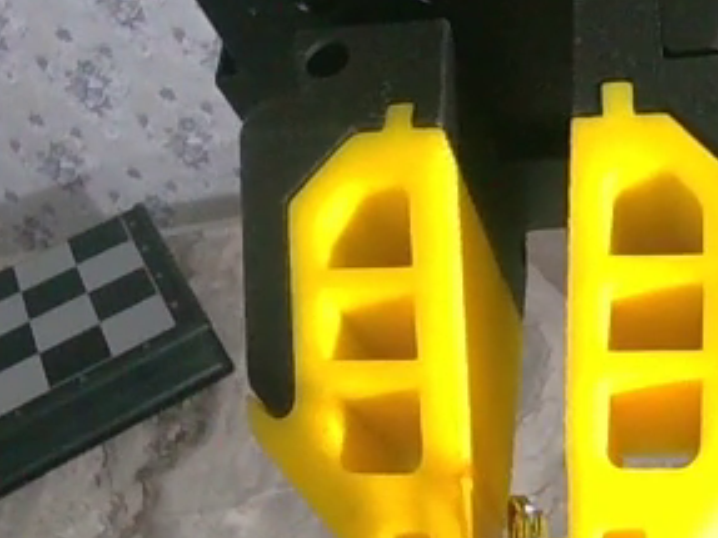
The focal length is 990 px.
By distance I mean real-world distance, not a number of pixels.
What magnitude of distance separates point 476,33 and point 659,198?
1.46 inches

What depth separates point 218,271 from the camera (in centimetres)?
73.9

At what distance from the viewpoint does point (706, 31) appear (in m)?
0.108

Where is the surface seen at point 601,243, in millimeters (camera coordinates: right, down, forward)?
(27, -3, 109)

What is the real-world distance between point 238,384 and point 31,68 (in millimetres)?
348

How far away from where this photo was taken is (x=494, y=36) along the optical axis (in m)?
0.132

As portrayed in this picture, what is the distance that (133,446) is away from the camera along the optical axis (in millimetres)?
619

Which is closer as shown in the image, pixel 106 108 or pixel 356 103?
pixel 356 103

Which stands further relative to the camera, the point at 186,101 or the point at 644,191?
the point at 186,101

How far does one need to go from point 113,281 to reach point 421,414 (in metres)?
0.599

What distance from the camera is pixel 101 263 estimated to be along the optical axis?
0.711 m

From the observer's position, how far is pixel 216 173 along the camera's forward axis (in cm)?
86.0

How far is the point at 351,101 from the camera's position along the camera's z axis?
123 mm

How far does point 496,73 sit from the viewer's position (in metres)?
0.139

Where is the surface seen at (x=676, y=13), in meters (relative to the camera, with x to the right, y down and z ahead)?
(0.037, -0.030, 0.109)

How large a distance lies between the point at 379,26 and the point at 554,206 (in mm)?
53

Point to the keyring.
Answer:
[524, 521]

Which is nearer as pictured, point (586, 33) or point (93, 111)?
point (586, 33)
